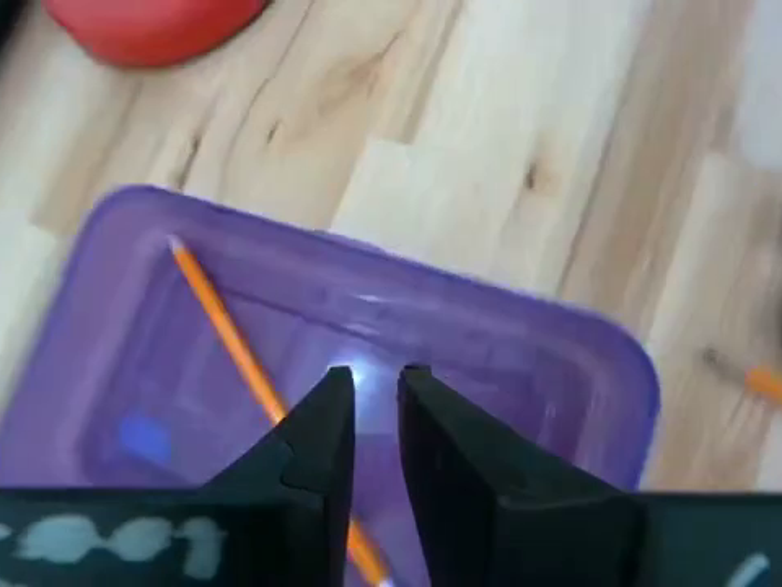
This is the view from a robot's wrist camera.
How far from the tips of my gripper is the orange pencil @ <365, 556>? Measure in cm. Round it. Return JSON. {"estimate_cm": 11}
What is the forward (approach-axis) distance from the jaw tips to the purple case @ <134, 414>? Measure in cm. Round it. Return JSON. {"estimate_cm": 10}
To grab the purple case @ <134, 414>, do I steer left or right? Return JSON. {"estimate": "left"}
